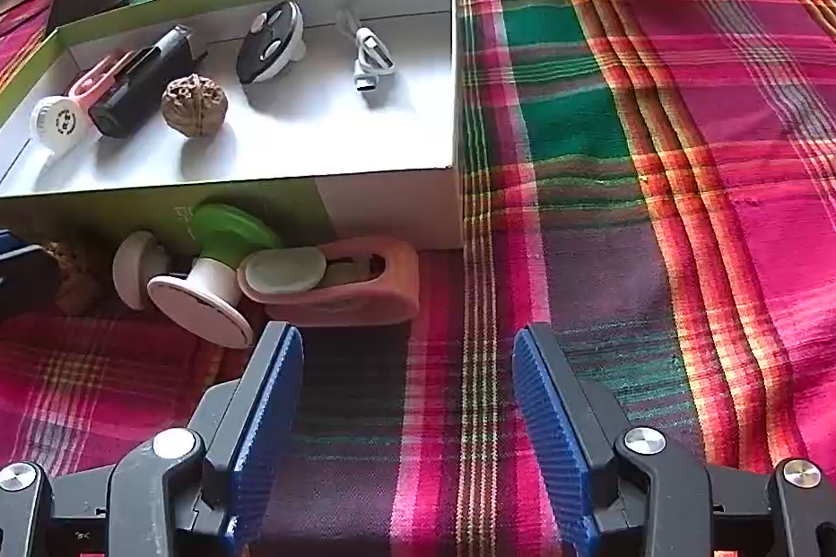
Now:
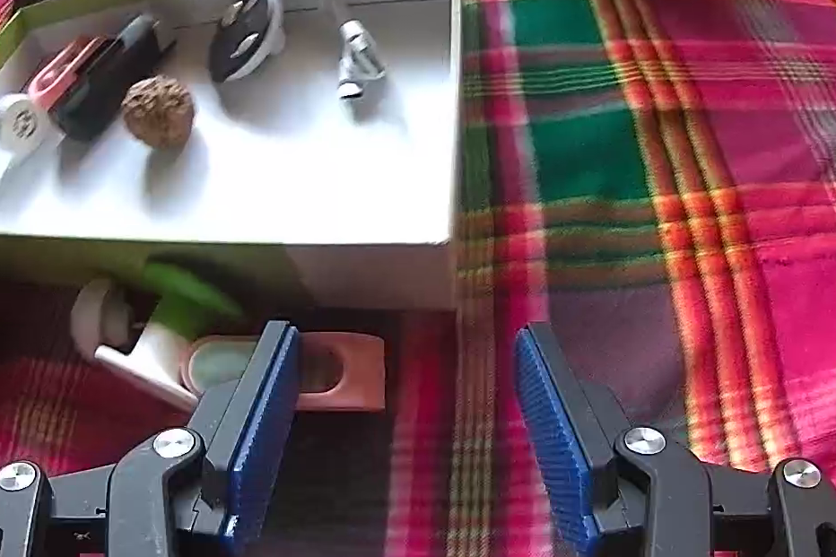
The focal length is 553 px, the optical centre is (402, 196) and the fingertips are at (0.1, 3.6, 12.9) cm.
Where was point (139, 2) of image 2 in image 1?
[171, 20]
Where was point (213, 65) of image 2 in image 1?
[240, 71]
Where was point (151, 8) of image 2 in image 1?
[183, 23]
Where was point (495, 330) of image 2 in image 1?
[495, 262]
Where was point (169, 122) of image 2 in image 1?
[204, 110]
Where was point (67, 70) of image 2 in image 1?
[106, 76]
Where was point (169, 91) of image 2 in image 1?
[205, 85]
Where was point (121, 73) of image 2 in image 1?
[157, 77]
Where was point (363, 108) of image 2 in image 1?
[376, 98]
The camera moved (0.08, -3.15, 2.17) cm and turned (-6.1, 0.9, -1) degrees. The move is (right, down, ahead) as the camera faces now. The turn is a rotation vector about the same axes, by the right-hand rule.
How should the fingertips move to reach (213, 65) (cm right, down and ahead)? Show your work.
Match in image 1: (240, 71)
Lens distortion: small
With the camera's turn undone = (240, 71) rotated by (6.1, -0.9, 1) degrees = (228, 4)
Parallax in y = 4 - 65 = -61 px
Pixels from centre = 4 - 196 = -192 px
Depth = (focal length · move down - pixels from centre · move ahead) / parallax = (553 · (-3.15) - (-192) · 2.17) / (-61) = (-1741.95 - (-416.64)) / (-61) = -1325.31 / (-61) = 21.7 cm
Right of the camera ≈ -7.9 cm
Down from the camera ≈ -5.5 cm
From the fingertips = (right, down, depth) - fingertips = (-7.9, -5.5, 21.7) - (0.1, 3.6, 12.9) = (-8.0, -9.1, 8.8) cm
Between the fingers? no
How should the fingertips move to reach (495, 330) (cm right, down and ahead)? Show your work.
Match in image 1: (495, 262)
Lens distortion: small
With the camera's turn undone = (495, 262) rotated by (6.1, -0.9, 1) degrees = (485, 204)
Parallax in y = 204 - 330 = -126 px
Pixels from centre = 204 - 196 = 8 px
Depth = (focal length · move down - pixels from centre · move ahead) / parallax = (553 · (-3.15) - 8 · 2.17) / (-126) = (-1741.95 - 17.36) / (-126) = -1759.31 / (-126) = 14.0 cm
Right of the camera = (x - centre x) · depth / focal length = (495 - 402) · 14.0 / 553 = 2.4 cm
Down from the camera = (y - centre y) · depth / focal length = (330 - 196) · 14.0 / 553 = 3.4 cm
From the fingertips = (right, down, depth) - fingertips = (2.4, 3.4, 14.0) - (0.1, 3.6, 12.9) = (2.3, -0.2, 1.1) cm
Between the fingers? maybe
